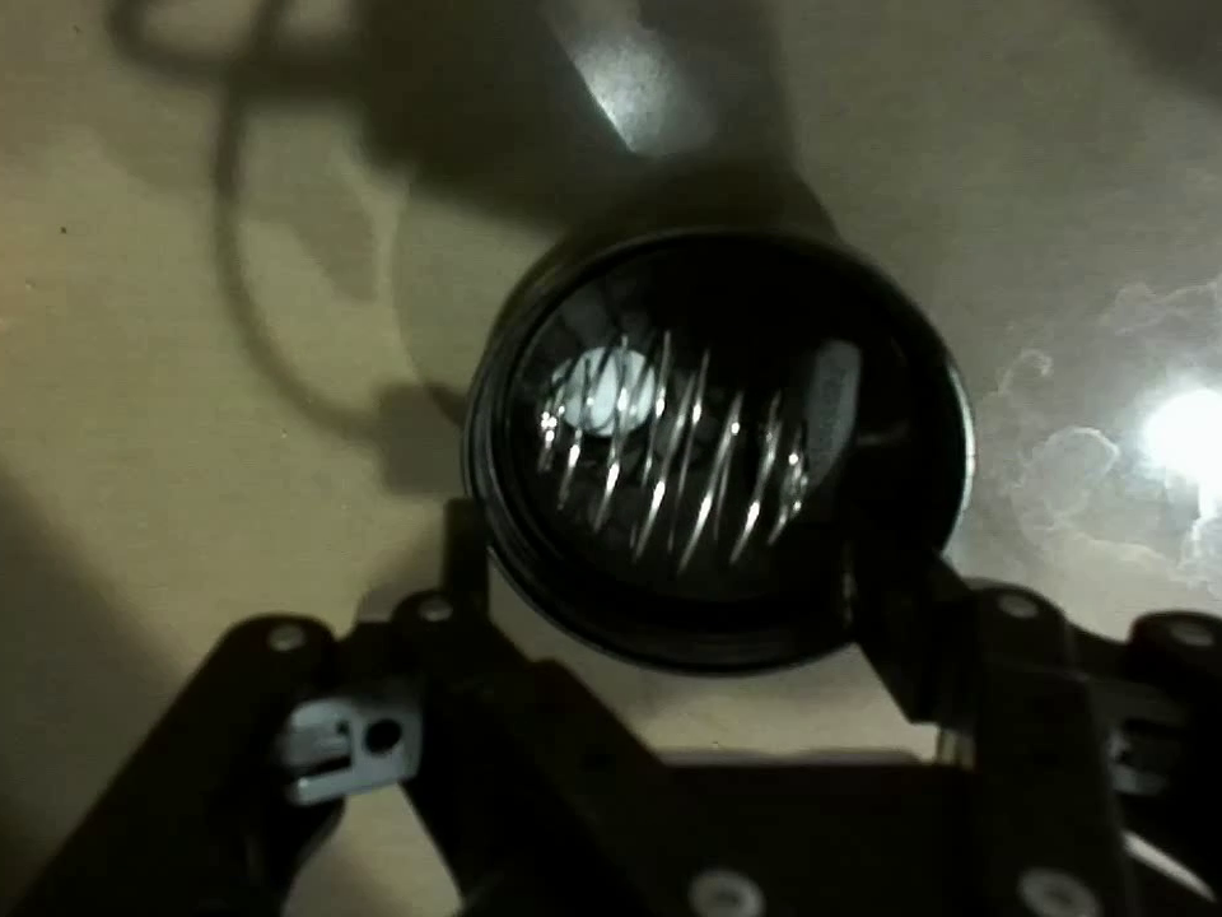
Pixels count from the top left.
Before I do anything, I need to know how wide the black shaker lid is.
Options: 0.094 m | 0.139 m | 0.042 m | 0.063 m
Answer: 0.094 m
Give me the depth of the black shaker lid.
Options: 0.199 m | 0.090 m | 0.134 m
Answer: 0.199 m
